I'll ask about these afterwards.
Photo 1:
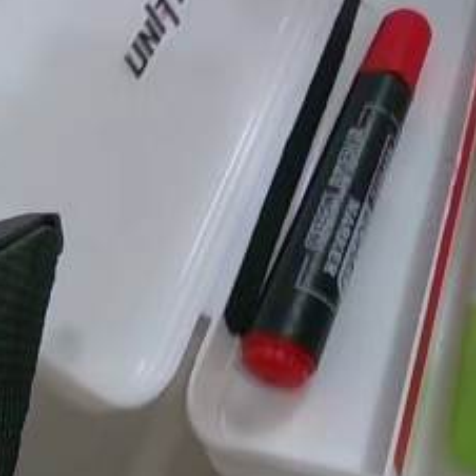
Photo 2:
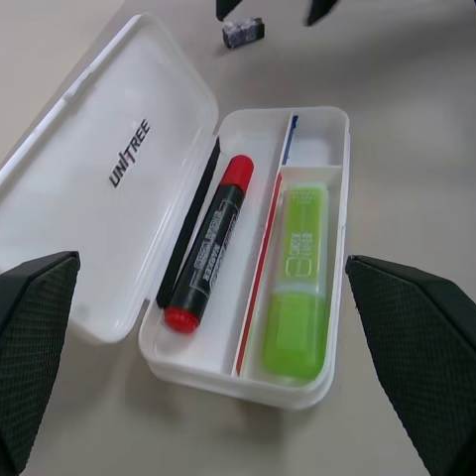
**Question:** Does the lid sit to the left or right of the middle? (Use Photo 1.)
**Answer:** left

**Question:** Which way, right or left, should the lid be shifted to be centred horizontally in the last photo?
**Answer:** right

